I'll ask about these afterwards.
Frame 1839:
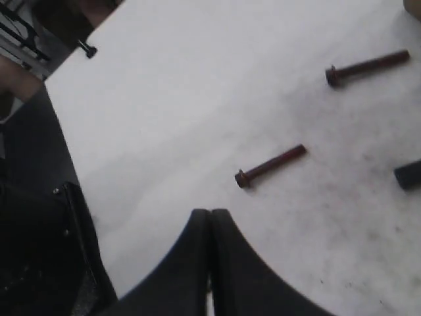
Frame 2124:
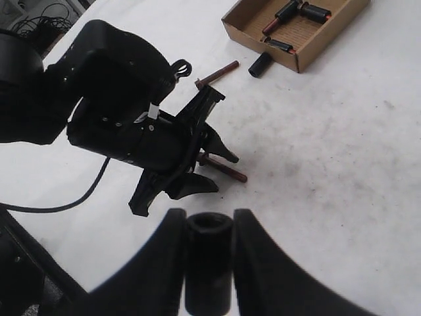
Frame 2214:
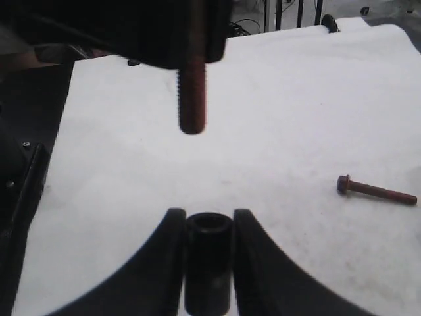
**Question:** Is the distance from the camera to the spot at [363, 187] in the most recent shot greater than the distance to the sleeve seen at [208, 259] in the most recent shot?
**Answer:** yep

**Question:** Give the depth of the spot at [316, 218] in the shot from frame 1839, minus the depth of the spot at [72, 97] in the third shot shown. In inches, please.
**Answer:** -9.7 in

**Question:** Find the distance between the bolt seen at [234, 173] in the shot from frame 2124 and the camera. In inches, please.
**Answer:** around 16.0 in

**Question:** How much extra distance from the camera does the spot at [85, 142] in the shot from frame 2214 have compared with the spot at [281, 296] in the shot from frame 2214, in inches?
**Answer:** around 14.6 in

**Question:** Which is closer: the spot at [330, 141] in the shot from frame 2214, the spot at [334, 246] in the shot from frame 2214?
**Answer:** the spot at [334, 246] in the shot from frame 2214

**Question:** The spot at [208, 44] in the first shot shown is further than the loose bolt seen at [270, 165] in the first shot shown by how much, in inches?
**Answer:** around 5.2 in

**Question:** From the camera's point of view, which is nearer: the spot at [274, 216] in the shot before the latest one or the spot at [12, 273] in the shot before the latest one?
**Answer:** the spot at [274, 216] in the shot before the latest one

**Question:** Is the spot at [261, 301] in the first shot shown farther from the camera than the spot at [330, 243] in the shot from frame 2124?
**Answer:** nope

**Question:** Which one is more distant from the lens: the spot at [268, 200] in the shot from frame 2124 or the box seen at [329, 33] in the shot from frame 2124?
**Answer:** the box seen at [329, 33] in the shot from frame 2124

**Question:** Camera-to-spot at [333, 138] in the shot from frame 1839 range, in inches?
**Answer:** around 12.1 in

